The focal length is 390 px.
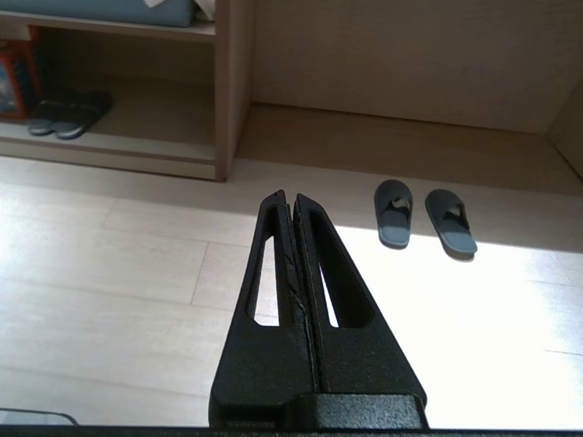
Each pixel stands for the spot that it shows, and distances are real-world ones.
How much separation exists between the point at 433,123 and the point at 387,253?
76.8 centimetres

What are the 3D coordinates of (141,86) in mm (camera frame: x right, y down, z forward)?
(-558, -493, 1415)

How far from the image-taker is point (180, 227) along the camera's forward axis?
40.36 inches

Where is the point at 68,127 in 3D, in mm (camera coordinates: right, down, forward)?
(-674, -275, 1128)

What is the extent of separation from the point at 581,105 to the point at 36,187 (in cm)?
178.5

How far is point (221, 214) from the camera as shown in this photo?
42.48 inches

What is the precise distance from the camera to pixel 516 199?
1.266 m

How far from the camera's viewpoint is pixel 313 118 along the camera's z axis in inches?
59.35

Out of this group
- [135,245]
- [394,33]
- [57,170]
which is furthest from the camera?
[394,33]

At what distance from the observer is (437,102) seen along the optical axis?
1524 mm

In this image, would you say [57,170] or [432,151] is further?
[432,151]

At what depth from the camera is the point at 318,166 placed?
1.290 metres

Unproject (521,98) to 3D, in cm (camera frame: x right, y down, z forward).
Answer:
(83.9, -44.1, 149.2)

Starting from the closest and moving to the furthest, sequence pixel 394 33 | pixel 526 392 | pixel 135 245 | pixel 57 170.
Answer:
pixel 526 392
pixel 135 245
pixel 57 170
pixel 394 33

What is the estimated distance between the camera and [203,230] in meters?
1.024

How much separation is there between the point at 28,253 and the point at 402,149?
1193 mm

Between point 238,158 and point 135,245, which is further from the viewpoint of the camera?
point 238,158

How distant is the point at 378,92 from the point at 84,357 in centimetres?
130.3

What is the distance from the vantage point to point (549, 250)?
1.110m

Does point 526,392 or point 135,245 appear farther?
point 135,245

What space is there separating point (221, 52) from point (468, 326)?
84.7 centimetres

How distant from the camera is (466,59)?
1.418 m

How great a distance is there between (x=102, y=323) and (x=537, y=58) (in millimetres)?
1578
